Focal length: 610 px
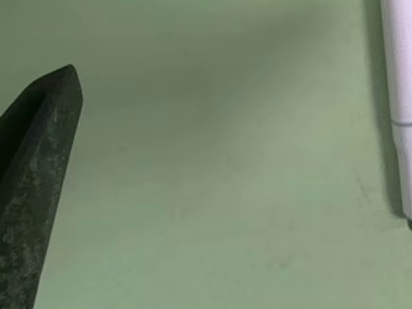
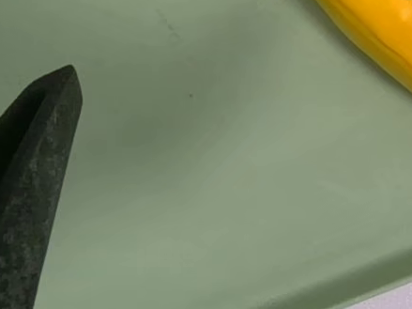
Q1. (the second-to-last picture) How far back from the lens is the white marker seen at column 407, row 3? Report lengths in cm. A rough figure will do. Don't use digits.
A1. eighteen centimetres

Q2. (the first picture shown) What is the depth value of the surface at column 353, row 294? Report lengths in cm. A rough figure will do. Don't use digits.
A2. twenty-one centimetres

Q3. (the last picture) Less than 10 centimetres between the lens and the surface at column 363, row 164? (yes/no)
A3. no

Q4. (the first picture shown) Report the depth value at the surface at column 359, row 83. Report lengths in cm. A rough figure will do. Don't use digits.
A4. nineteen centimetres

